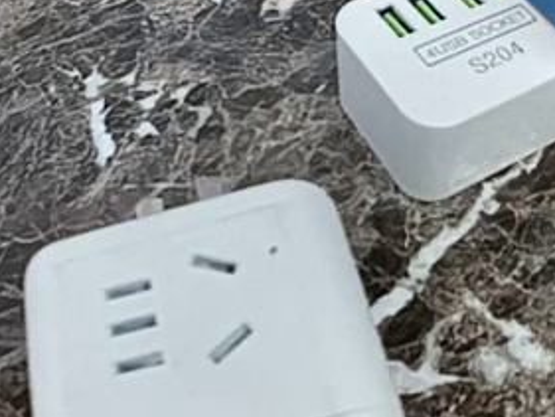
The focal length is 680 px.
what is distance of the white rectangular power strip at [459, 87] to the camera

15.1 cm

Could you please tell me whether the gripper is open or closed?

I'm afraid no gripper is visible in this photo, so I can't tell whether it is open or closed.

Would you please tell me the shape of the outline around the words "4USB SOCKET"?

A long, thin rectangle.

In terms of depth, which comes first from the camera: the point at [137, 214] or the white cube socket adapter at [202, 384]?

The white cube socket adapter at [202, 384]

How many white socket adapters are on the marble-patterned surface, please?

There are two white socket adapters.

